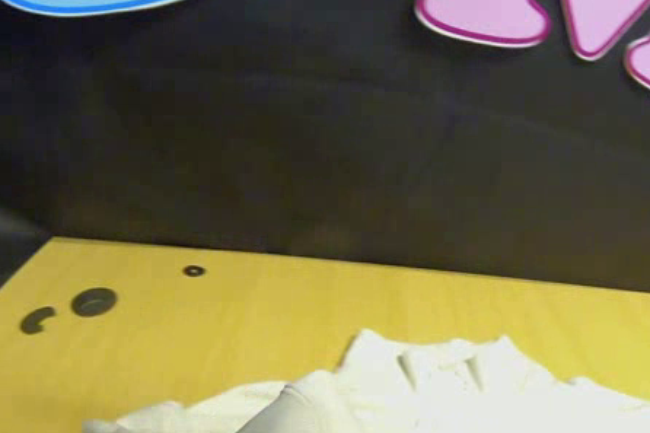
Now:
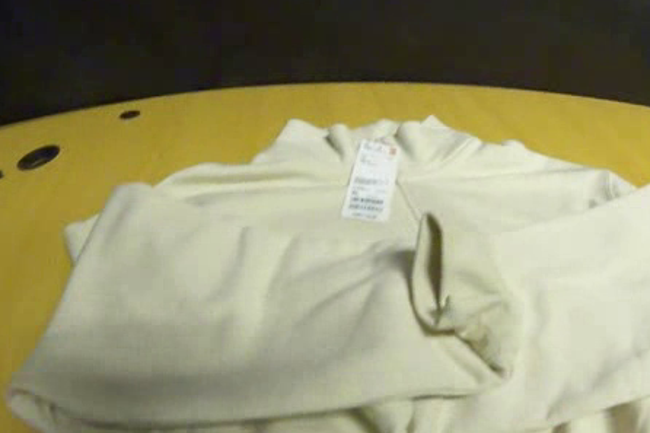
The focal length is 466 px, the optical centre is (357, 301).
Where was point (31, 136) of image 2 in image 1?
[88, 267]
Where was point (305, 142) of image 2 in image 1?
[377, 363]
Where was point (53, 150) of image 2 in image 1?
[110, 297]
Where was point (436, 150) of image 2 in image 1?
[507, 385]
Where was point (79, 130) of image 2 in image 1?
[139, 277]
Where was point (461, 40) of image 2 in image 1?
[544, 237]
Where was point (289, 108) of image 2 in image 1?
[360, 299]
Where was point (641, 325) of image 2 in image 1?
out of view
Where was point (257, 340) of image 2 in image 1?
out of view
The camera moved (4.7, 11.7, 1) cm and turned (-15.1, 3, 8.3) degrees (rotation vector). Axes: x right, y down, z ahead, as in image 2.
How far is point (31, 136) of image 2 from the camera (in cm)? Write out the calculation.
Same point in image 1: (88, 267)
Lens distortion: too large to triangulate
Depth by eye ≈ 48.4 cm
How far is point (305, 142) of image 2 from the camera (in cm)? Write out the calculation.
Same point in image 1: (377, 363)
Lens distortion: too large to triangulate
Depth by eye ≈ 43.5 cm
